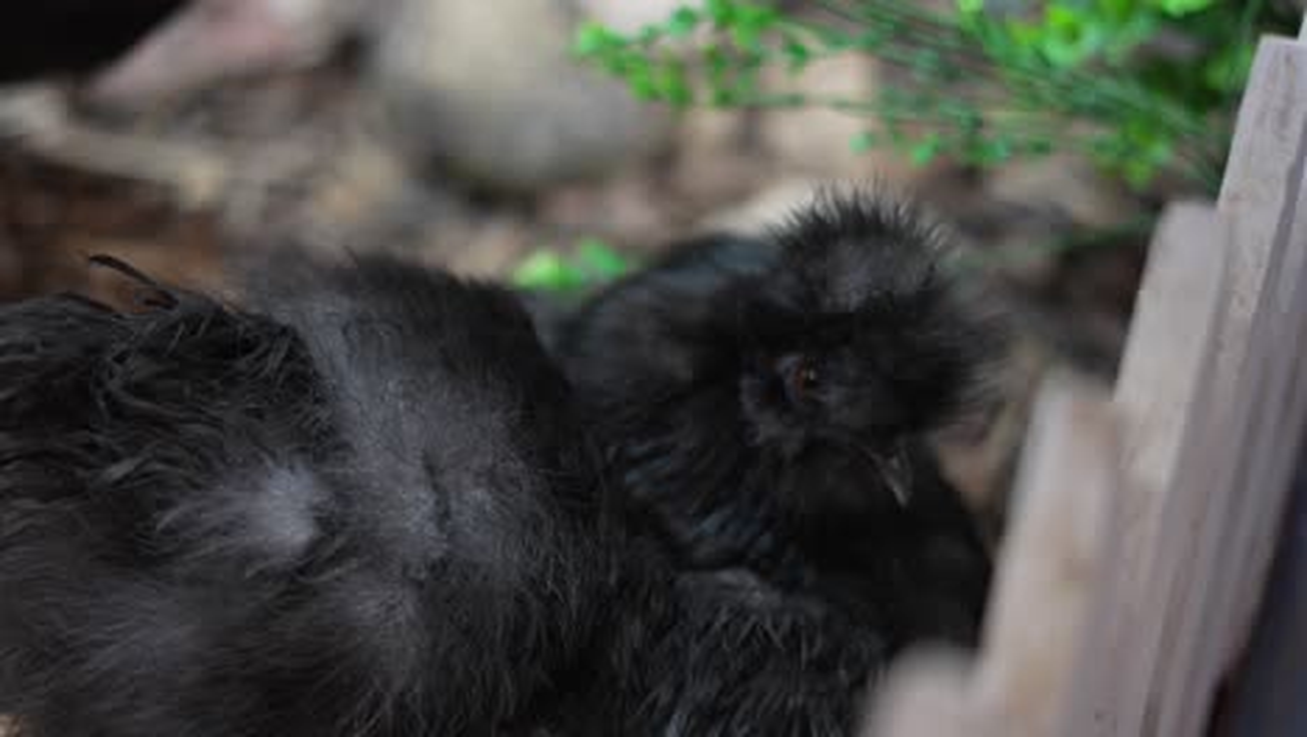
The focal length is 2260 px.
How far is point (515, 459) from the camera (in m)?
0.812
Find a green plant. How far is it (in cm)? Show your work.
Location: (571, 269)
Opposite edges: (512, 277), (629, 261)
Apparent size = sqrt((629 - 512)^2 + (277 - 261)^2) = 118 px
Physical size ≈ 5.5 cm
Depth = focal length * physical size / apparent size = 2260 * 5.5 / 118 = 105.3 cm
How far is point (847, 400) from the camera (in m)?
0.877
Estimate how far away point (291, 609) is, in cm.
76.1
